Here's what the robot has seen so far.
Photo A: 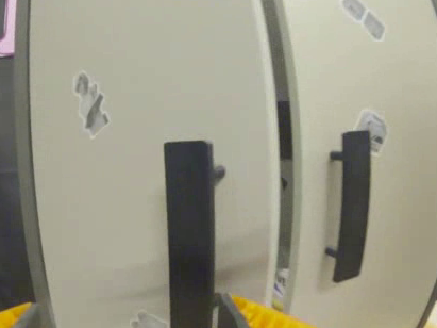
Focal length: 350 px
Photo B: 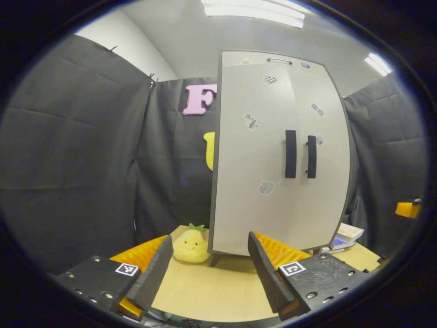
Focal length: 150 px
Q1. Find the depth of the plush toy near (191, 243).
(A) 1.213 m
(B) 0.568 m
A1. B

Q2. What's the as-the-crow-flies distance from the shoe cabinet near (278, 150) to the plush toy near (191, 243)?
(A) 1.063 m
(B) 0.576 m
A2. B

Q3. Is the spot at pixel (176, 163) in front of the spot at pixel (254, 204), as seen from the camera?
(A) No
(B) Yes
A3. A

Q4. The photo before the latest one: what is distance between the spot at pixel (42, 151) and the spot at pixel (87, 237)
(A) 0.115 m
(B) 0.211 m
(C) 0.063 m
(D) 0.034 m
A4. A

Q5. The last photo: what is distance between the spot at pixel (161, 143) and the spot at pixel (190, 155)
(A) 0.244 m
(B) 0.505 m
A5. A

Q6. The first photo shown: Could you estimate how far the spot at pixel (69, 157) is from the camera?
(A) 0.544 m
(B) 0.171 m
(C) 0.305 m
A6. C

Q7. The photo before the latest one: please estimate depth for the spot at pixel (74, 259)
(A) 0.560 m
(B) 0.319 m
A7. B

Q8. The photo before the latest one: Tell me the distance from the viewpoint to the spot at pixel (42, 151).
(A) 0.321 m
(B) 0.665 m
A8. A

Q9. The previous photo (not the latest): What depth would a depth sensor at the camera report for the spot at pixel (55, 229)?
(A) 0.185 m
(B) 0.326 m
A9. B

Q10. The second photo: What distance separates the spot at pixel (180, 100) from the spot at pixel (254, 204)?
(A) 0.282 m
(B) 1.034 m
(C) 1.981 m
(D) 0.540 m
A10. B

